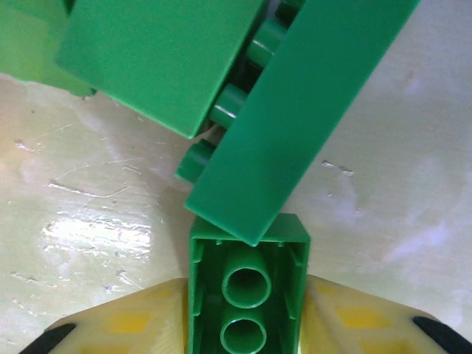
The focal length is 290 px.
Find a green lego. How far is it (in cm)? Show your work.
Location: (246, 290)
Opposite edges: (189, 282), (304, 285)
Apparent size = sqrt((304 - 189)^2 + (285 - 282)^2) = 115 px
True size ≈ 3.1 cm
Distance from the camera = focal length * true size / apparent size = 290 * 3.1 / 115 = 7.8 cm
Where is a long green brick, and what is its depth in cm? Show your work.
Location: (336, 40)
Opposite edges: (260, 76), (335, 125)
Apparent size = sqrt((335 - 260)^2 + (125 - 76)^2) = 90 px
True size ≈ 1.8 cm
Distance from the camera = focal length * true size / apparent size = 290 * 1.8 / 90 = 5.8 cm
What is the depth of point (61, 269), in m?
0.101
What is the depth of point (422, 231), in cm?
9.8
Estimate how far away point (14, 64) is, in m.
0.070
